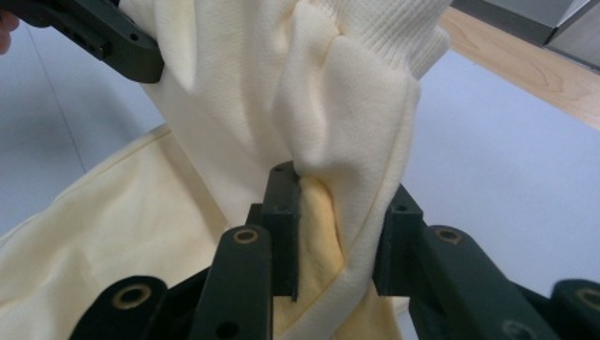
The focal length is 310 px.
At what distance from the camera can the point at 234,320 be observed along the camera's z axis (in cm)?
4.6

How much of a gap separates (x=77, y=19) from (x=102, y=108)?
0.154 metres

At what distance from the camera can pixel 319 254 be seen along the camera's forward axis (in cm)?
8.4

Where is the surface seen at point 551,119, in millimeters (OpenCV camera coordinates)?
(183, -36, 222)

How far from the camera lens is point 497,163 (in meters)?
0.202

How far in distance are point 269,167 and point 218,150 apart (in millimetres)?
24

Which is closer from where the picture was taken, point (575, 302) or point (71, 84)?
point (575, 302)

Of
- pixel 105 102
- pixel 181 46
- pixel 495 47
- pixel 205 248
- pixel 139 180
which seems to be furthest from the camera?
pixel 495 47

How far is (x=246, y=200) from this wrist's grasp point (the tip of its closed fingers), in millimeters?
32

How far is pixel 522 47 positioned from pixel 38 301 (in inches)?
16.63

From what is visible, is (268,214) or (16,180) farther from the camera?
(16,180)

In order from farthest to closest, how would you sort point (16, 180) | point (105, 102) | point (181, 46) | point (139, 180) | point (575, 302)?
point (105, 102)
point (16, 180)
point (139, 180)
point (181, 46)
point (575, 302)

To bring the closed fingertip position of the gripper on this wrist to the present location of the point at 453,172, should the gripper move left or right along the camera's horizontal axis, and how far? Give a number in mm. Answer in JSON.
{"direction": "right", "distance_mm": 92}

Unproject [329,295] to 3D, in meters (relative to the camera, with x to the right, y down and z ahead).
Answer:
(0.008, 0.033, 0.081)

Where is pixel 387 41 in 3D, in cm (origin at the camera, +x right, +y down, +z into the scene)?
(2.1, -3.1, 7.4)

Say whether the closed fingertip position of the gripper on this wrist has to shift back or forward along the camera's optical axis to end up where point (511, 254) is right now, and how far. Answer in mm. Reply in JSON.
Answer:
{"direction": "forward", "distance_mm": 55}

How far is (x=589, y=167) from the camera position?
0.649ft

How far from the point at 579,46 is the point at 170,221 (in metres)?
1.792

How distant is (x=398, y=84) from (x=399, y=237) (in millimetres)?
37

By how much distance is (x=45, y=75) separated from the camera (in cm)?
27.1

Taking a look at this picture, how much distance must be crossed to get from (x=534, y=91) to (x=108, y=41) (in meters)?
0.321

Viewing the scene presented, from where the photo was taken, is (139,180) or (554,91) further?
(554,91)

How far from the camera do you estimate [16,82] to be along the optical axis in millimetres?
266

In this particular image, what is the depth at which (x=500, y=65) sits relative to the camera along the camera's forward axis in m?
0.290

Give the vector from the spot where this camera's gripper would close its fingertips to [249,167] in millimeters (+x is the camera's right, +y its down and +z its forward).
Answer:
(-27, -7, 2)

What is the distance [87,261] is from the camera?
16.0cm

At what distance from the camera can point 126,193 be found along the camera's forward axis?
0.180 metres
